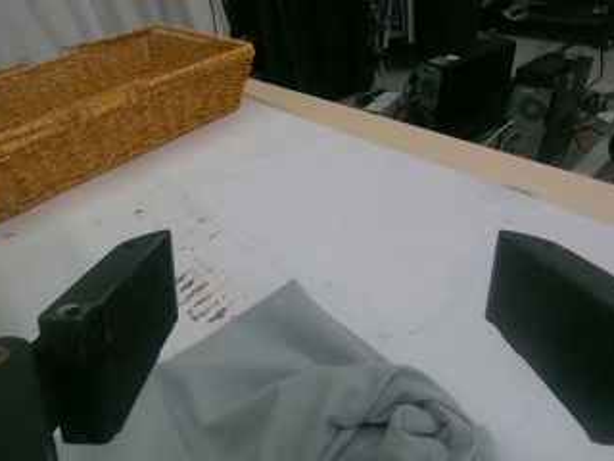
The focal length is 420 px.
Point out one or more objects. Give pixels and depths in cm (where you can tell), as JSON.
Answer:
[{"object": "basket", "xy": [79, 106]}, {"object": "cloth", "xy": [300, 404], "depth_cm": 19.0}]

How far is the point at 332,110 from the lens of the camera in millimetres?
591

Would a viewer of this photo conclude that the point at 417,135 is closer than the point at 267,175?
No

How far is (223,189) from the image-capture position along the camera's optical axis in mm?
439

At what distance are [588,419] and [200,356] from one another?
9.19 inches

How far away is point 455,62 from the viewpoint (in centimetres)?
150.7

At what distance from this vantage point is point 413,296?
299 mm

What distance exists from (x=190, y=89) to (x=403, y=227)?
0.326 meters

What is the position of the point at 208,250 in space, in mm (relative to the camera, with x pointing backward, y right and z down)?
(-364, -87, 18)

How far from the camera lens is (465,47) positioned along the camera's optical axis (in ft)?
5.369

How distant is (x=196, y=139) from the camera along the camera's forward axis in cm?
54.0

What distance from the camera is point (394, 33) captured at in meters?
2.365

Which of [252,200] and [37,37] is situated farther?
[37,37]

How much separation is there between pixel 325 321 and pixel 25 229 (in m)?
0.345

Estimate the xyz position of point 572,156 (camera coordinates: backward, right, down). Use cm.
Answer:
(-156.0, 97.8, -27.3)

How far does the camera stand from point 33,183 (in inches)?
17.38

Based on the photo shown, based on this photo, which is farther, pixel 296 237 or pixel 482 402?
pixel 296 237

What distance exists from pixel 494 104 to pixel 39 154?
1413mm
